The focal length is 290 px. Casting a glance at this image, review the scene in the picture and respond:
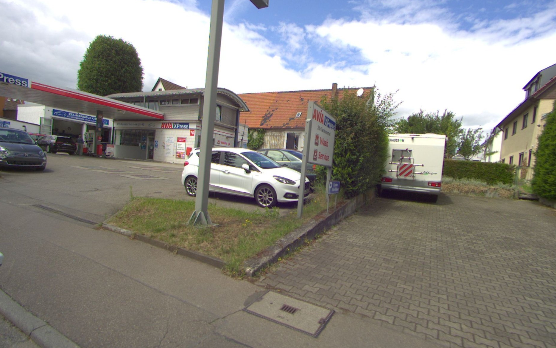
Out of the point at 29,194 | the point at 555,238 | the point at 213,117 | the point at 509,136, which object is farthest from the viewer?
the point at 509,136

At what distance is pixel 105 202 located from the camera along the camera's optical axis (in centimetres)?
766

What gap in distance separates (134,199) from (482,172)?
1674cm

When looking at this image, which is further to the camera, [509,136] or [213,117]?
[509,136]

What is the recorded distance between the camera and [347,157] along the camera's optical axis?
27.0ft

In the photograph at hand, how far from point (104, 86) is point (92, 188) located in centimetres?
4475

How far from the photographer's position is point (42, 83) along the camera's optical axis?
19.0 meters

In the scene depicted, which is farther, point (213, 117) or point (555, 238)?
point (555, 238)

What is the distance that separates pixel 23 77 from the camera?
1812 centimetres

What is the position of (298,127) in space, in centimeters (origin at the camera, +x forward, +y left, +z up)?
(3814, -262, 580)

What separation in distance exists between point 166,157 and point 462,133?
2400cm

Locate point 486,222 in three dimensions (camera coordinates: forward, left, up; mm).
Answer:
(8730, -6235, -1401)

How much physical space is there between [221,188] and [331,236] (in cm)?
362

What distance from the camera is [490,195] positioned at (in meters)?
15.4

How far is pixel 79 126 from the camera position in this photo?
145 feet

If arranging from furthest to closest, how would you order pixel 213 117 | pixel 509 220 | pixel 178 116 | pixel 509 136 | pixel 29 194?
pixel 509 136 > pixel 178 116 > pixel 509 220 > pixel 29 194 > pixel 213 117

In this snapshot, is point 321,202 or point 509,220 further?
point 509,220

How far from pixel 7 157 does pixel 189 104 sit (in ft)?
53.3

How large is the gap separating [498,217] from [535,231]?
72.2 inches

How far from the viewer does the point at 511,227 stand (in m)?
8.24

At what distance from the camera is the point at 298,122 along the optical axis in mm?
38690

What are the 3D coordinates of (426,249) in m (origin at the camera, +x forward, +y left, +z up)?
(5.71, -2.91, -1.42)

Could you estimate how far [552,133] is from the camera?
12.8 meters
